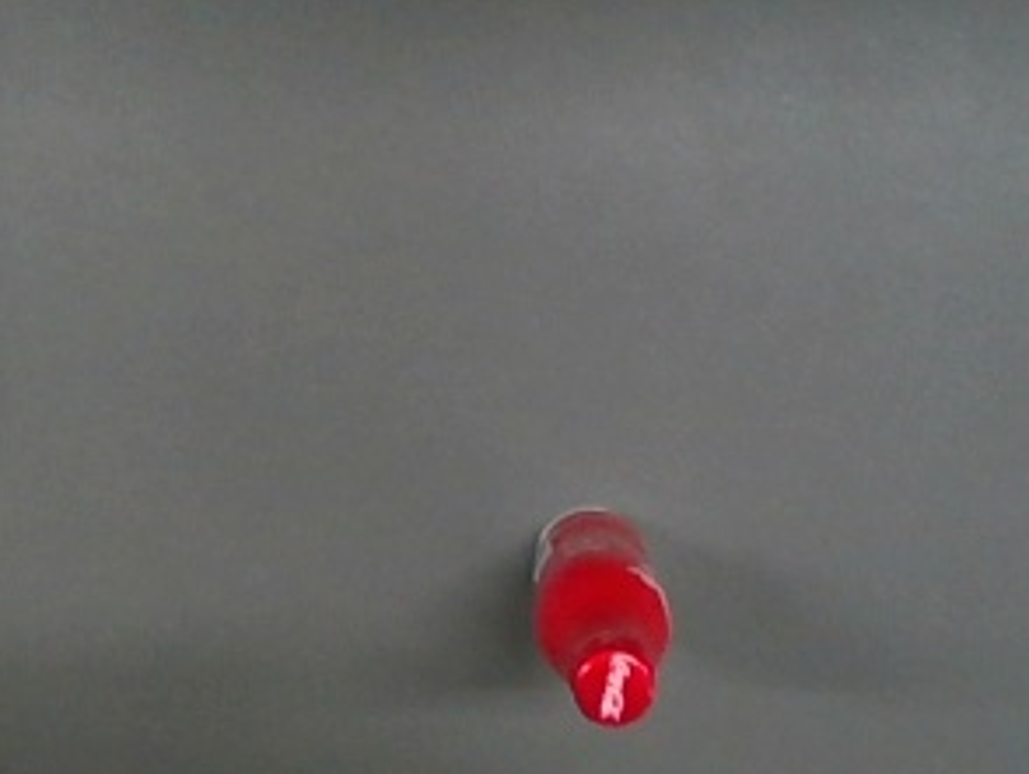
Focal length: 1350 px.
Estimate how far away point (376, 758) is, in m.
0.643
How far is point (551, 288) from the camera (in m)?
0.619
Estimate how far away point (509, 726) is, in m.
0.639
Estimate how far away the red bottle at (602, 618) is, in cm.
49.7
